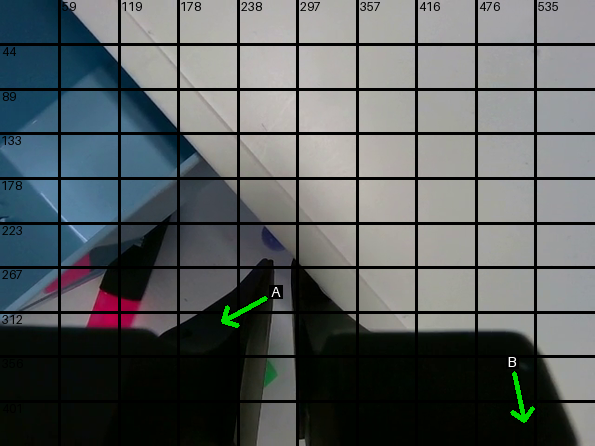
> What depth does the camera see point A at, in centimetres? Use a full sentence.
By my estimate, point A is 8.5 cm from the camera.
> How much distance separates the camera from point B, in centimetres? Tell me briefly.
From the lens, point B is about 2.9 cm away.
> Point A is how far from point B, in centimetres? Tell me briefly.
From point B to point A it is 6.6 cm.
